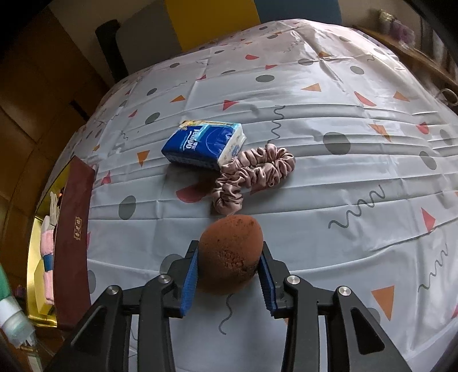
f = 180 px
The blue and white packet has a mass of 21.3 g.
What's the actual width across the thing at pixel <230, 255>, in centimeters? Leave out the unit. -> 3.7
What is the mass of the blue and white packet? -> 21.3 g
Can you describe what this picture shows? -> A black gripper with blue fingertips is at a round brown object on a patterned white cloth, with a pink scrunchie and a blue packet beyond it and an open box of items at the left.
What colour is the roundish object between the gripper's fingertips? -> Reddish brown
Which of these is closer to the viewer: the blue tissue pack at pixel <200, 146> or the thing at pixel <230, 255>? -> thing at pixel <230, 255>
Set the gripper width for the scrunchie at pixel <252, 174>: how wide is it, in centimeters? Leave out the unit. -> 3.6
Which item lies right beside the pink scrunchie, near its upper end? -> A small blue and white packet lies next to the scrunchie.
